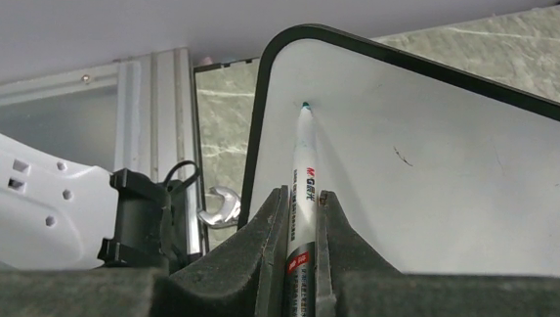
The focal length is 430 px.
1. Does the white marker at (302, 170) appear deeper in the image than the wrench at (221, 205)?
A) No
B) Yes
A) No
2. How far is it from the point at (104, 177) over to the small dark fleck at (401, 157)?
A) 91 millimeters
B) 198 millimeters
B) 198 millimeters
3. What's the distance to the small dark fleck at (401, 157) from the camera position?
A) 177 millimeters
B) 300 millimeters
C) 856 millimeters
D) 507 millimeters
A) 177 millimeters
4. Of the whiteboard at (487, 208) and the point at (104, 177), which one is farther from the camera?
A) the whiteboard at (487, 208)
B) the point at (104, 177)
B) the point at (104, 177)
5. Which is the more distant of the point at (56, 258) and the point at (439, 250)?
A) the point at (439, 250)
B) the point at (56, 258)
B) the point at (56, 258)
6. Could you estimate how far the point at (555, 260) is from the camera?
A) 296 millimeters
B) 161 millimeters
B) 161 millimeters
